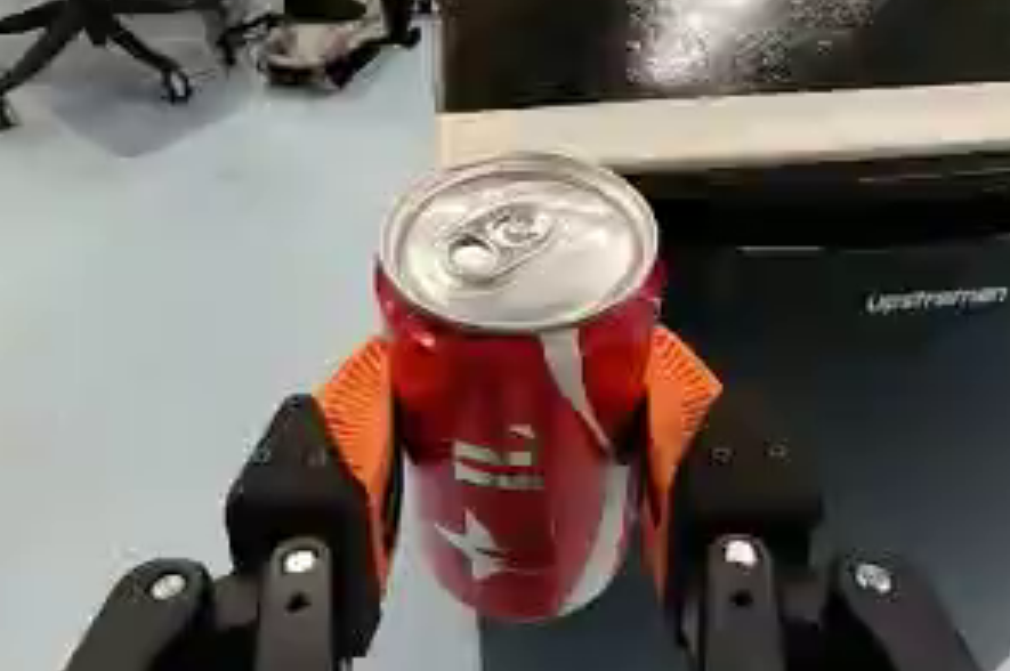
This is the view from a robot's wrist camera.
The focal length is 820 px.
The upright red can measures 5.0 cm across.
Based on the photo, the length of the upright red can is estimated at 11.2 cm.
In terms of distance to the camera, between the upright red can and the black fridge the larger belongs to the black fridge.
